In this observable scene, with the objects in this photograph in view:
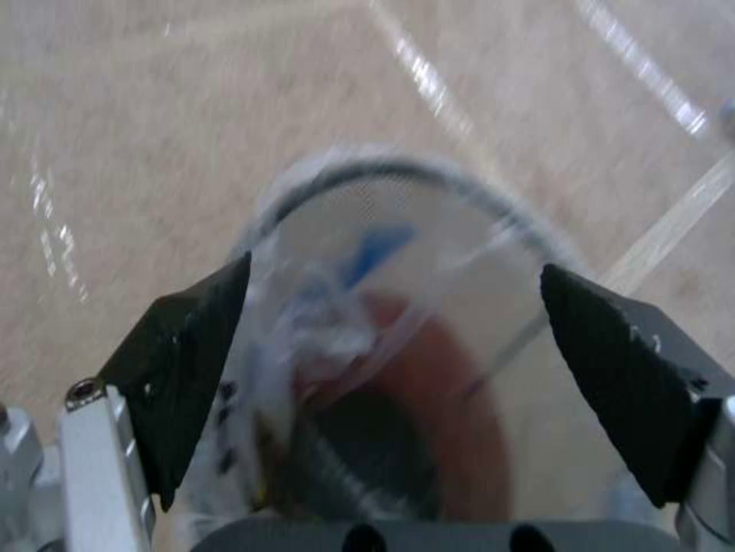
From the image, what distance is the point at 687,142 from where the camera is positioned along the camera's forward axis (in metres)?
0.82

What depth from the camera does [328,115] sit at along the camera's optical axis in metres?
0.62

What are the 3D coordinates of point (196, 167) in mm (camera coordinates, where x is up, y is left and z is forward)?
(114, 243, 526)

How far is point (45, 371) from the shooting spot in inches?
15.17

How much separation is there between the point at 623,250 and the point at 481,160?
272 mm

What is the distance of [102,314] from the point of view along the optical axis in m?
0.42

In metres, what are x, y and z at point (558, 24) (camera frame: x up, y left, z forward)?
(0.456, -0.458, 0.906)

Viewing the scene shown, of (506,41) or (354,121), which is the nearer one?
(354,121)

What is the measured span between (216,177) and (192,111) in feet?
0.35

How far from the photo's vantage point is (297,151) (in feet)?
1.90

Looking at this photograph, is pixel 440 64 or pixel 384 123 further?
pixel 440 64

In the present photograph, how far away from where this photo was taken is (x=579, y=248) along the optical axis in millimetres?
628

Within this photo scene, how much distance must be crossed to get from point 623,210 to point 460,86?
347 mm

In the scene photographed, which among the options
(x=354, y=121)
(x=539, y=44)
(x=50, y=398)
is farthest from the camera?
(x=539, y=44)

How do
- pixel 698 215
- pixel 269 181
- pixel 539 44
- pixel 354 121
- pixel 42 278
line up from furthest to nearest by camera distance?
1. pixel 539 44
2. pixel 698 215
3. pixel 354 121
4. pixel 269 181
5. pixel 42 278

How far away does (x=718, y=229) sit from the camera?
0.73 m

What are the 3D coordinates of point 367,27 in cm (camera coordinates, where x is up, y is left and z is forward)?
(36.6, 0.4, 73.9)

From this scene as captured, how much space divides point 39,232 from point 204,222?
0.601 ft

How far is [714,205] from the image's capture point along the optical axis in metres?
0.75

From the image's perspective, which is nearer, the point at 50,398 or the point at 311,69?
the point at 50,398

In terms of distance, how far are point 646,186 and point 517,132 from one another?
27.2cm

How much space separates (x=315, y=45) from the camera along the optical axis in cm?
68.5
